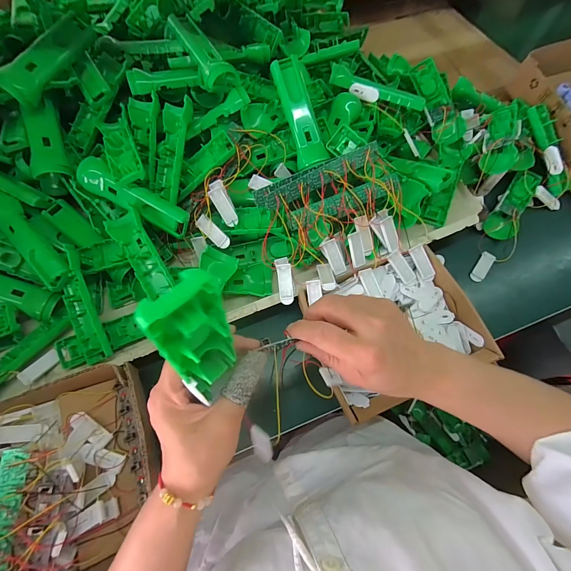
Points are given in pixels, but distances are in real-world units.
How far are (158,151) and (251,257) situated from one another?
0.20m

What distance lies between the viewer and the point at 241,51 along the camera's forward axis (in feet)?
1.46

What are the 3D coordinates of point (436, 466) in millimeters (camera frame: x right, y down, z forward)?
(145, 173, 285)

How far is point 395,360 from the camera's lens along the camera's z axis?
22.2 cm

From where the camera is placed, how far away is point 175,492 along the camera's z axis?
208mm

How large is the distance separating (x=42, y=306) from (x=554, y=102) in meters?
0.85

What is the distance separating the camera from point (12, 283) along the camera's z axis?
16.45 inches

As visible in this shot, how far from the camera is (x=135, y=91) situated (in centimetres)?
42.9

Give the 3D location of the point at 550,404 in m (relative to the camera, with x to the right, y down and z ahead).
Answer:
(0.224, 0.100, 0.251)

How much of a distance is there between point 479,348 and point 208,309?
38.2cm

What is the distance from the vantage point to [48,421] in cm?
37.5

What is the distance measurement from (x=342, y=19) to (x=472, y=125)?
0.32 metres

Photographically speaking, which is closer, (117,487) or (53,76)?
(117,487)

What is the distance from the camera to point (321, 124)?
44.6 centimetres

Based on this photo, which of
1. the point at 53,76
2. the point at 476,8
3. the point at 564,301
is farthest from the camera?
the point at 476,8

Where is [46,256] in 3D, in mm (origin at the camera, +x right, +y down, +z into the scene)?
(-317, -38, 394)

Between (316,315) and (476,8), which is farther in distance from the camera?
(476,8)

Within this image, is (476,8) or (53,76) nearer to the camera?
(53,76)

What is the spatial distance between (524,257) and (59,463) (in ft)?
2.27

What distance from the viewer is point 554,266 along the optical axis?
0.48 metres

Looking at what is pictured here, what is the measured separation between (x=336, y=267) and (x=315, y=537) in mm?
304

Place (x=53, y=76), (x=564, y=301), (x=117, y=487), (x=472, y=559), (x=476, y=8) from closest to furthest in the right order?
(x=472, y=559) → (x=117, y=487) → (x=53, y=76) → (x=564, y=301) → (x=476, y=8)

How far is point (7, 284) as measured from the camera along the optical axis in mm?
412
